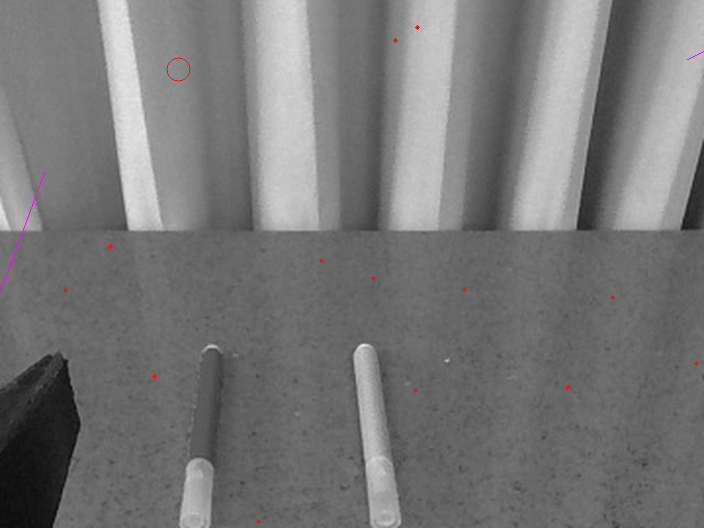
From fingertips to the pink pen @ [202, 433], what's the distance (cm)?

36.8 cm.

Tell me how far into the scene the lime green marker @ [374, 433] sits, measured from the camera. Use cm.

44.6 cm.

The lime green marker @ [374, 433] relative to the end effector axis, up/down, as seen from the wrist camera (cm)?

Down by 26.6 cm.

